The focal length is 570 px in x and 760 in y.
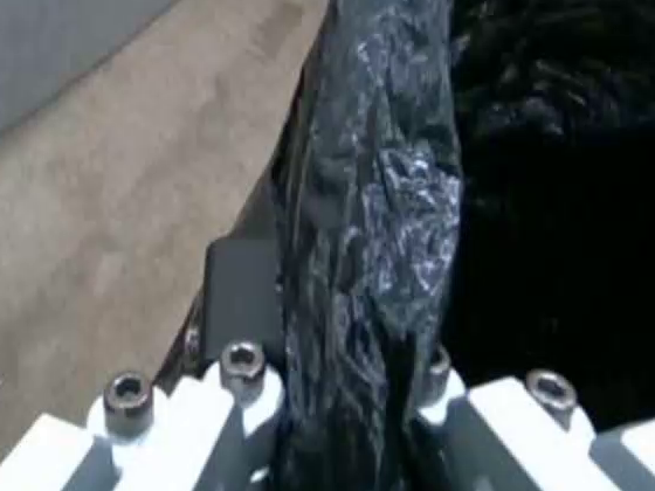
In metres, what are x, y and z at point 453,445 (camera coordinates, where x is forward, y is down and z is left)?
(0.095, 0.024, -0.019)

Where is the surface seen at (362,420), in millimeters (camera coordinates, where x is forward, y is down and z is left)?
(95, 21, -5)

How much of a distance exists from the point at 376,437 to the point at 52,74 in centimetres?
65.8

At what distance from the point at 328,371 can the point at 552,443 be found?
0.034 meters

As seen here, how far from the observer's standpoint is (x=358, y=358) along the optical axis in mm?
96

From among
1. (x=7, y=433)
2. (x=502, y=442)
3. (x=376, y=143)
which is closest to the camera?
(x=502, y=442)

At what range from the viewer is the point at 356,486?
95 mm

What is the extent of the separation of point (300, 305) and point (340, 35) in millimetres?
40

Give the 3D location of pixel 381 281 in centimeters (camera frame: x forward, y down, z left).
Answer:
(10.0, 0.4, -0.9)

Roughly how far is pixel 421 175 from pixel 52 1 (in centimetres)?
60.5

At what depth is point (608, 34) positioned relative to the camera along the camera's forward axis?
185 mm

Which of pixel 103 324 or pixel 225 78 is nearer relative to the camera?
pixel 103 324

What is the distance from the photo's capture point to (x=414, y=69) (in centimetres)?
11.0

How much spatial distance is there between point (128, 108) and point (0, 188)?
0.645 feet

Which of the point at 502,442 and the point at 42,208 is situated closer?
the point at 502,442

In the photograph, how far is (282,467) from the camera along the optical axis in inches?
3.93

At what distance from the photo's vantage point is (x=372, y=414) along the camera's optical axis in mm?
95

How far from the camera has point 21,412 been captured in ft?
1.476

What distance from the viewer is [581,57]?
189mm

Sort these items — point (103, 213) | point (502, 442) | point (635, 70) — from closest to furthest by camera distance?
point (502, 442) < point (635, 70) < point (103, 213)

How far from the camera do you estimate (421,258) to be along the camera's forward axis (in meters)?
0.102

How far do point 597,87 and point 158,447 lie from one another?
17.0cm

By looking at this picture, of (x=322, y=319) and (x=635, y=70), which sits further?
(x=635, y=70)
